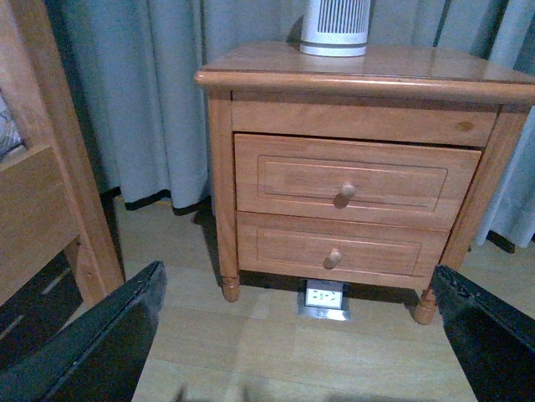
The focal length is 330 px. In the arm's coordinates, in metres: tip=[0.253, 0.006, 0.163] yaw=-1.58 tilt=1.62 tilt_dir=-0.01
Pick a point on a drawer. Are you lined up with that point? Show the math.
Drawer: at (283, 175)
Spot straight below the gripper: below the picture
Gap right in the picture: about 0.022 m
Gap up in the picture: about 0.412 m
Picture right, in the arm's axes = (cos(yaw), sin(yaw)) = (cos(-1.58), sin(-1.58)) = (-0.009, -1.000)
Picture up, in the arm's axes = (-sin(yaw), cos(yaw)) = (1.000, -0.009)
Move = gap right * picture right + gap up * picture up = 0.022 * (-0.009, -1.000) + 0.412 * (1.000, -0.009) = (0.412, -0.026) m
New position = tip + move = (0.253, 0.006) + (0.412, -0.026) = (0.665, -0.020) m
Length of the move = sqrt(0.412^2 + (-0.026)^2) = 0.413 m
Lined up (within 0.02 m)? 0.413 >= 0.02, so no
